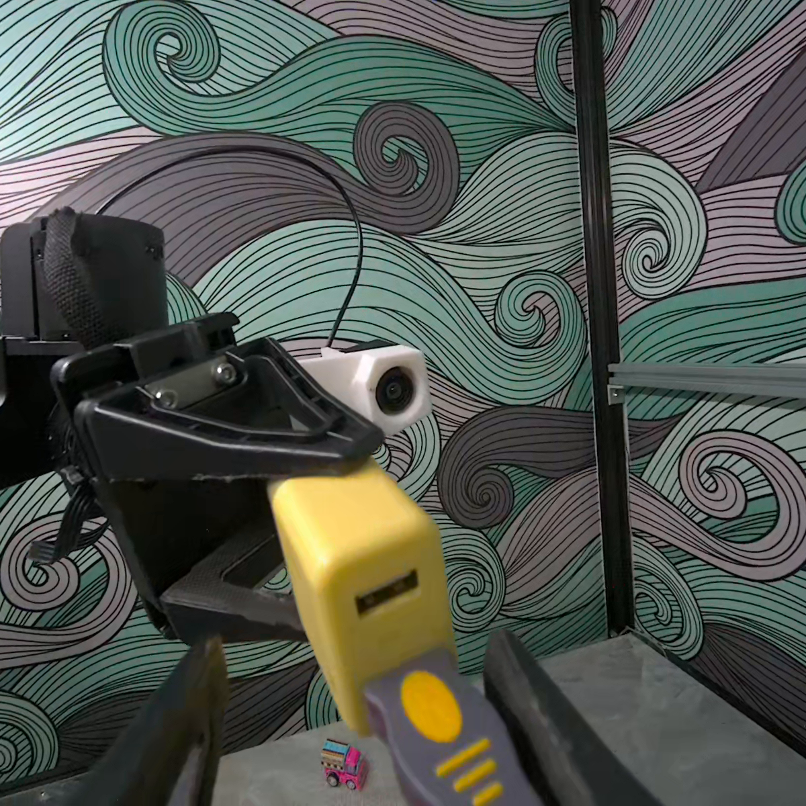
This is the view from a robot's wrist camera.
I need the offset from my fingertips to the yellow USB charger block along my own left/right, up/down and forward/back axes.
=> right by 0.2 centimetres / up by 3.2 centimetres / back by 0.1 centimetres
